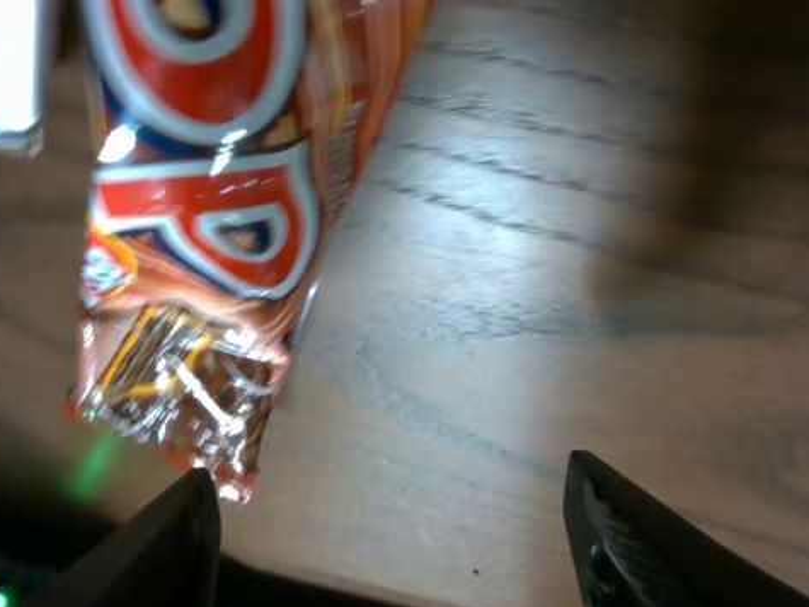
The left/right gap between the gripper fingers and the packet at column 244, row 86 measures 1.5 cm left.
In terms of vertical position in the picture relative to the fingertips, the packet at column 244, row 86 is further up.
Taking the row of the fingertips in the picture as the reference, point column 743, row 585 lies below it.
